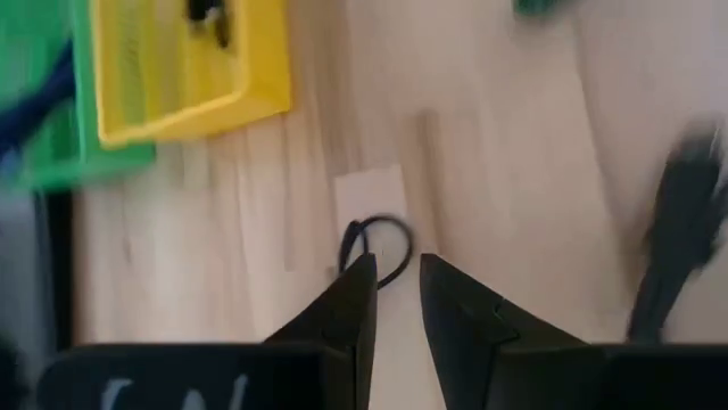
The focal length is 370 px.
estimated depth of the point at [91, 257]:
30cm
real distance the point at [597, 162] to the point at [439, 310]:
13cm
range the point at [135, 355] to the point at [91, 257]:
34cm
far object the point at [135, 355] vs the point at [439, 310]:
the point at [439, 310]
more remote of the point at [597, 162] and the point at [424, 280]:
the point at [597, 162]
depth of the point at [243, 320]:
24cm
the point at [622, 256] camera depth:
16cm
